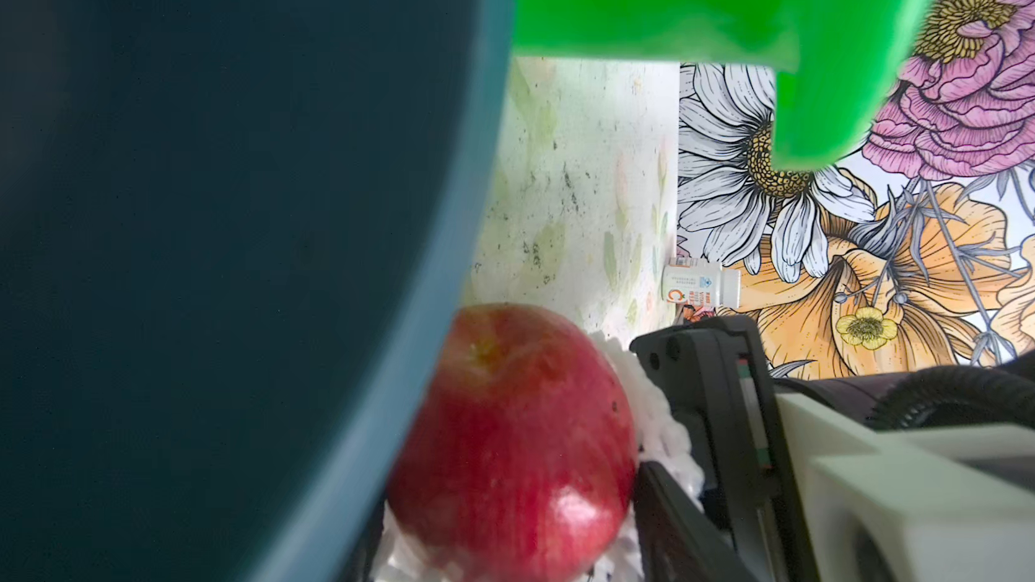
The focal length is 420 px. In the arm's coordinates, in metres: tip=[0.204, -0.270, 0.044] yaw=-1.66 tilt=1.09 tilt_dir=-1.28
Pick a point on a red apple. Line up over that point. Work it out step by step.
Red apple: at (513, 453)
Spot straight below the gripper: (515, 488)
Gap right in the picture ~ -0.008 m
Gap up in the picture ~ 0.013 m
Picture right, in the arm's axes = (cos(yaw), sin(yaw)) = (cos(-1.66), sin(-1.66)) = (-0.089, -0.996)
Picture up, in the arm's axes = (-sin(yaw), cos(yaw)) = (0.996, -0.089)
Move = gap right * picture right + gap up * picture up = -0.008 * (-0.089, -0.996) + 0.013 * (0.996, -0.089) = (0.014, 0.007) m
Target = tip + move = (0.204, -0.270) + (0.014, 0.007) = (0.218, -0.263) m
Distance to move = sqrt(0.014**2 + 0.007**2) = 0.016 m
Lined up to begin with (within 0.02 m)? 0.016 < 0.02, so yes
